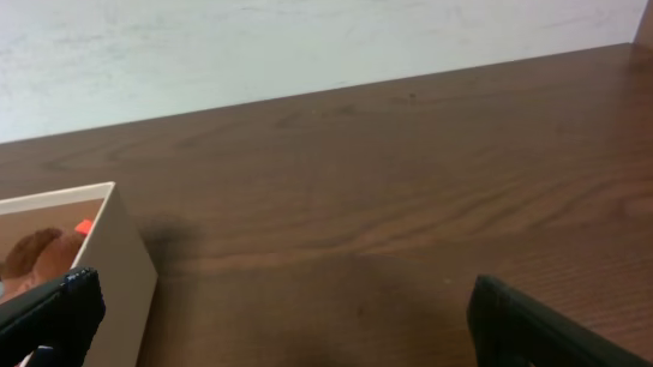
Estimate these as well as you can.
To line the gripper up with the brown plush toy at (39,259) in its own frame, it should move 15.4 cm to the left and 8.8 cm down.
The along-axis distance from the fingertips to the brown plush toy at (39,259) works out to 12.4 cm.
